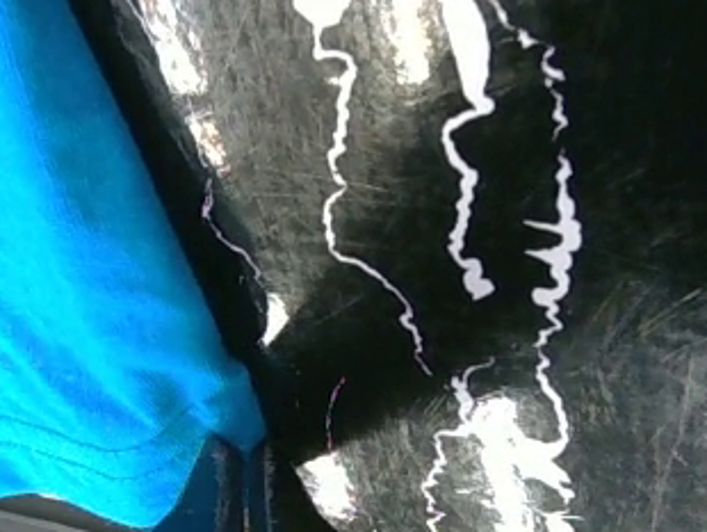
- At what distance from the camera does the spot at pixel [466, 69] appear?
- about 9.4 centimeters
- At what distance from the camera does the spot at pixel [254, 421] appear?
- about 13.8 centimeters
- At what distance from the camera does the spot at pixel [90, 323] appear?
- about 12.6 centimeters
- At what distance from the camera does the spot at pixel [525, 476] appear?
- about 12.7 centimeters
